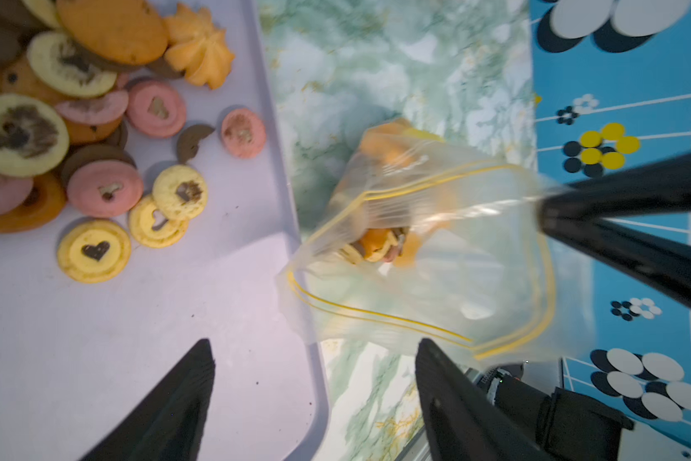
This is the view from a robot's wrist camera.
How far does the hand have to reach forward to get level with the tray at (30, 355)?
That'd be 2.7 cm.
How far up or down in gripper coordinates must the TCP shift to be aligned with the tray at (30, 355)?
It's 3.9 cm down.
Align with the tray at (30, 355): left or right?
I'm going with left.
